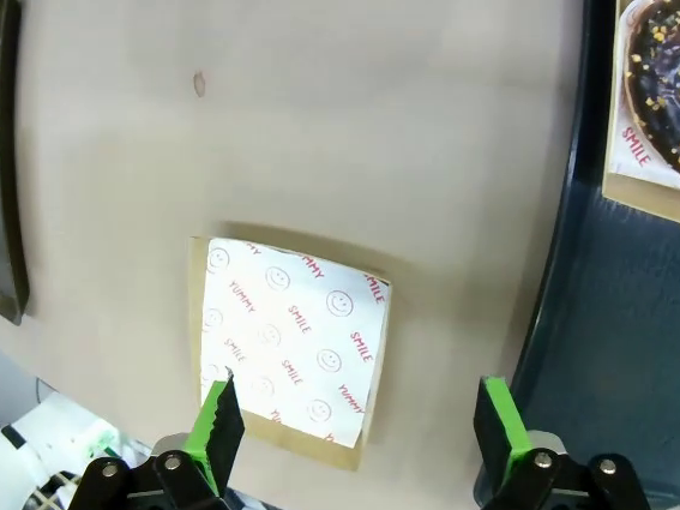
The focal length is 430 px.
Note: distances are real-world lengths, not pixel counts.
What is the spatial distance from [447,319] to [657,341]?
5.10 inches

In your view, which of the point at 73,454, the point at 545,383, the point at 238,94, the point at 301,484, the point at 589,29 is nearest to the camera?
the point at 589,29

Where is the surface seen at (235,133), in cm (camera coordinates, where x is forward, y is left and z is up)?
(26.4, 6.6, 7.7)

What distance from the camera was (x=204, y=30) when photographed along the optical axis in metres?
0.25

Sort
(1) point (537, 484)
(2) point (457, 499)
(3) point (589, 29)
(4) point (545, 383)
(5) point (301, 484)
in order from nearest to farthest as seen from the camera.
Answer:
(1) point (537, 484) → (3) point (589, 29) → (4) point (545, 383) → (2) point (457, 499) → (5) point (301, 484)

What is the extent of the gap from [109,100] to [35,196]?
0.16 metres

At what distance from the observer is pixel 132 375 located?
0.38m

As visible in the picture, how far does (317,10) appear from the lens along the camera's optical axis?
223 mm

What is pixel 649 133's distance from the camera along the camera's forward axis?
0.15 m

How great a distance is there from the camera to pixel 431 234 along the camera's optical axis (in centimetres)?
23.8

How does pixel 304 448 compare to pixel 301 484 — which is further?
pixel 301 484

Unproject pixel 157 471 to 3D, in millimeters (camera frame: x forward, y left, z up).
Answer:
(86, 43, -49)

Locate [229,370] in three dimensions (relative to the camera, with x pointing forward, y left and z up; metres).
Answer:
(0.300, 0.080, -0.083)

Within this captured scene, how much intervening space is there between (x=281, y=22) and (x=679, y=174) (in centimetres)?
23.0

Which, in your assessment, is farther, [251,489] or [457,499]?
[251,489]

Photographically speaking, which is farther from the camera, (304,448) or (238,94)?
(304,448)

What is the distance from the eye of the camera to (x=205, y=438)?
102mm

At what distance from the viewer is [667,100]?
142 millimetres

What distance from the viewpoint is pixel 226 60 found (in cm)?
25.2

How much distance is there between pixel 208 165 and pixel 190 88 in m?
0.06

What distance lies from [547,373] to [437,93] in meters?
0.17

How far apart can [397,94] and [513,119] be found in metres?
0.06

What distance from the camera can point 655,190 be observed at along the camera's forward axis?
166mm
